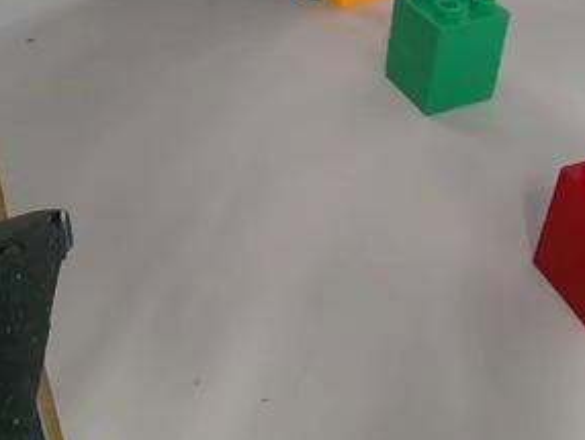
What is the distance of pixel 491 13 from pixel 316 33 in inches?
3.28

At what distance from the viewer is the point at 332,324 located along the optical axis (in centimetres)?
22.4

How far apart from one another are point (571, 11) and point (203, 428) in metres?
0.261

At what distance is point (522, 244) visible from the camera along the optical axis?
248 mm

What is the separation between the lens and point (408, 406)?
0.205m

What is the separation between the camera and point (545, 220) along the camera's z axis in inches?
10.10

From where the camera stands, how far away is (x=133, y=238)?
0.814 ft

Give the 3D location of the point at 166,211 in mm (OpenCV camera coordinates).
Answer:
(-39, -3, 257)

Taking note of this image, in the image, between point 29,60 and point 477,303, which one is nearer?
point 477,303

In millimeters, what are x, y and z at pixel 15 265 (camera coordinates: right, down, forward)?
(-30, 5, 88)

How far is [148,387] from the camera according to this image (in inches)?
8.23

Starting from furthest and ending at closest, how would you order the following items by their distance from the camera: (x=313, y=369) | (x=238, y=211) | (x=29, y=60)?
(x=29, y=60) > (x=238, y=211) > (x=313, y=369)

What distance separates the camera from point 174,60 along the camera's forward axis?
1.054 ft

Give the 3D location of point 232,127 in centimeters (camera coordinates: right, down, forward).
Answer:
(-2.1, -3.3, 29.0)

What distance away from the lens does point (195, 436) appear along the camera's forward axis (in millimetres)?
199

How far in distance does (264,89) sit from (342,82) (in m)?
0.030

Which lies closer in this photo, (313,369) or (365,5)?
(313,369)

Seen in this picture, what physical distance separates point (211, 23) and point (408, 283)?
0.164 meters

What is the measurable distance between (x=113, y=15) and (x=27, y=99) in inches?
2.65

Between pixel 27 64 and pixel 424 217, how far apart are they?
0.554 ft

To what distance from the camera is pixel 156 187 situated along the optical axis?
26.5 cm

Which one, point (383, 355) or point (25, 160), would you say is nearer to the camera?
point (383, 355)

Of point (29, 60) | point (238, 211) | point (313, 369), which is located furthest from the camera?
point (29, 60)
